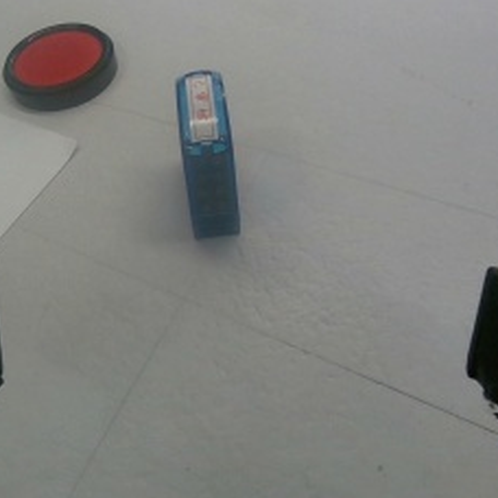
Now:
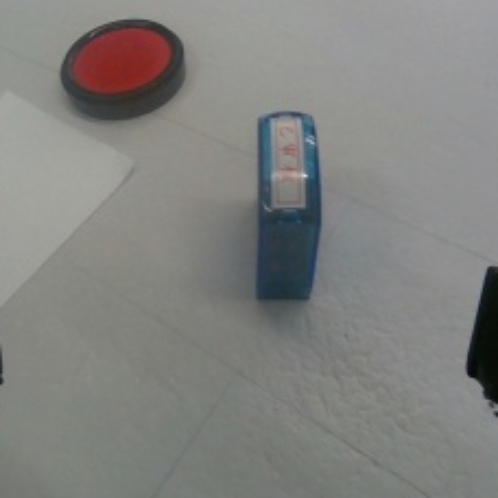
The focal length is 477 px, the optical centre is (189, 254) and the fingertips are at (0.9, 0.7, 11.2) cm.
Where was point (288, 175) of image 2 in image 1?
[203, 118]
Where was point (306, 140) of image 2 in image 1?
[216, 91]
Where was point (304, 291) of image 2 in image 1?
[234, 226]
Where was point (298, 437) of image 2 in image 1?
[239, 342]
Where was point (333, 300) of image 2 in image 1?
[260, 232]
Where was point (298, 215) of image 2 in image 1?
[213, 146]
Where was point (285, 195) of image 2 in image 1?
[201, 132]
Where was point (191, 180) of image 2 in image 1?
[129, 152]
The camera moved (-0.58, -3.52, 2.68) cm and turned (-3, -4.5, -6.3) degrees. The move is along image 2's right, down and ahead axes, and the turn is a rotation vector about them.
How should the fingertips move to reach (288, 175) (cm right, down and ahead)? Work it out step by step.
In image 1: (203, 118)
Lens distortion: small
Corrected for the turn = (203, 118) rotated by (3, 4.5, 6.3) degrees = (258, 94)
Shift in y = 94 - 175 = -81 px
Pixels from centre = 94 - 254 = -160 px
Depth = (focal length * move down - pixels from centre * move ahead) / shift = (477 * (-3.52) - (-160) * 2.68) / (-81) = (-1679.04 - (-428.8)) / (-81) = -1250.24 / (-81) = 15.4 cm
Right of the camera = (x - centre x) * depth / focal length = (288 - 189) * 15.4 / 477 = 3.2 cm
Down from the camera = (y - centre y) * depth / focal length = (175 - 254) * 15.4 / 477 = -2.6 cm
From the fingertips = (right, down, depth) - fingertips = (3.2, -2.6, 15.4) - (0.9, 0.7, 11.2) = (2.3, -3.3, 4.2) cm
Between the fingers? no
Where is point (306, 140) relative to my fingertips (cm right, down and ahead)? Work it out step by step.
In image 1: (216, 91)
Lens distortion: small
Corrected for the turn = (216, 91) rotated by (3, 4.5, 6.3) degrees = (274, 67)
Shift in y = 67 - 140 = -73 px
Pixels from centre = 67 - 254 = -187 px
Depth = (focal length * move down - pixels from centre * move ahead) / shift = (477 * (-3.52) - (-187) * 2.68) / (-73) = (-1679.04 - (-501.16)) / (-73) = -1177.88 / (-73) = 16.1 cm
Right of the camera = (x - centre x) * depth / focal length = (306 - 189) * 16.1 / 477 = 3.9 cm
Down from the camera = (y - centre y) * depth / focal length = (140 - 254) * 16.1 / 477 = -3.8 cm
From the fingertips = (right, down, depth) - fingertips = (3.9, -3.8, 16.1) - (0.9, 0.7, 11.2) = (3.0, -4.5, 4.9) cm
Between the fingers? no
